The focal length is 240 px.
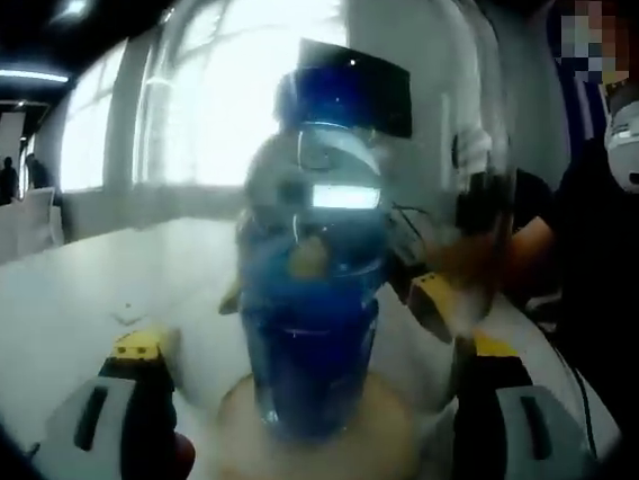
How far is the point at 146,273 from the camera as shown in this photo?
411 mm

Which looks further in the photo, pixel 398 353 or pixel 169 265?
pixel 169 265

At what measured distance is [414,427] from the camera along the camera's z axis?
0.445 feet

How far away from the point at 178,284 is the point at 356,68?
1068 mm

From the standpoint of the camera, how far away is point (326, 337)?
0.08m

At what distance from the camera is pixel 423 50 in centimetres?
99.8

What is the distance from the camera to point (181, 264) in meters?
0.49

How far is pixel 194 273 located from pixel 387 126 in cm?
101.3

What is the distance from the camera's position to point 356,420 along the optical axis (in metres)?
0.14

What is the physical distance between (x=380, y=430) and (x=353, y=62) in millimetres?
1186

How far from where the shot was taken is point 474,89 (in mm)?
973

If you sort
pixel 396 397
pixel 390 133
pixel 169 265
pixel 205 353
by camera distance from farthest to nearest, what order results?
pixel 390 133 > pixel 169 265 > pixel 205 353 > pixel 396 397

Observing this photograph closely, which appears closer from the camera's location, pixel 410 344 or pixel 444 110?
pixel 410 344

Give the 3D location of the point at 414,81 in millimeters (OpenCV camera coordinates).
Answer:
(544, -893, 1055)

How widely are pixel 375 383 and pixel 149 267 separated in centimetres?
51.4

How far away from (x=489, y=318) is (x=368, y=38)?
1.55 meters

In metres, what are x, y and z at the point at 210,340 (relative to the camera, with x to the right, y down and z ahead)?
(-0.131, 0.123, 0.249)

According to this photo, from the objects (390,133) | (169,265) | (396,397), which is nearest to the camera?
(396,397)

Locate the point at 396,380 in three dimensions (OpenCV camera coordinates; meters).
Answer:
(0.078, 0.142, 0.202)

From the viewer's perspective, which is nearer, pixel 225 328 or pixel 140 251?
pixel 225 328

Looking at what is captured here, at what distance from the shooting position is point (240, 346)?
9.84 inches

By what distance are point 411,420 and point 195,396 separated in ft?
0.61

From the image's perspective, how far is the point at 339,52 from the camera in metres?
0.81
